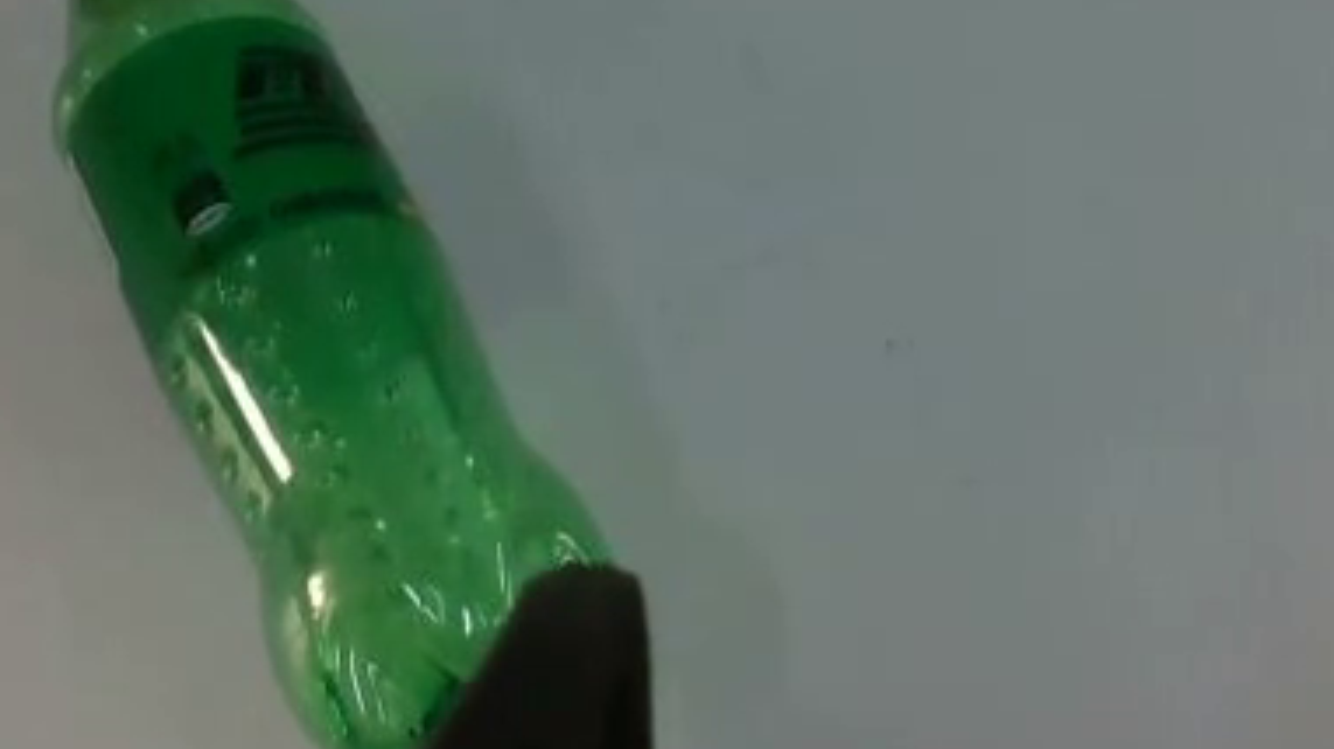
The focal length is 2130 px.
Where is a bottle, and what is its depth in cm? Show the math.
Position in the image: (299, 313)
Opposite edges: (156, 357), (417, 213)
Apparent span = √((417 - 156)² + (357 - 213)²) = 298 px
Physical span ≈ 5.6 cm
Depth = focal length × physical span / apparent span = 2130 × 5.6 / 298 = 40.0 cm
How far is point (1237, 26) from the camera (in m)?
0.516
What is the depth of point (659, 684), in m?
0.412
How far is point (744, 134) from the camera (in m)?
0.497
